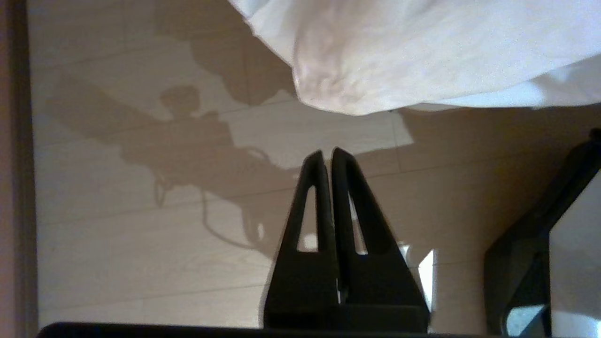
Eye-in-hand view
Estimate how far from the lens the spot at (209, 311) is. Answer in centimetres.
68.9
Which lies at a shorter distance from the camera: the spot at (113, 273) or the spot at (450, 286)?
spot at (450, 286)
Estimate the distance from the camera to the spot at (194, 80). Answer in centimetres.
69.5
At what distance from the camera does the spot at (18, 119) appear? Answer in centimetres.
73.5
depth from camera for the spot at (236, 103)
Answer in centimetres.
68.5
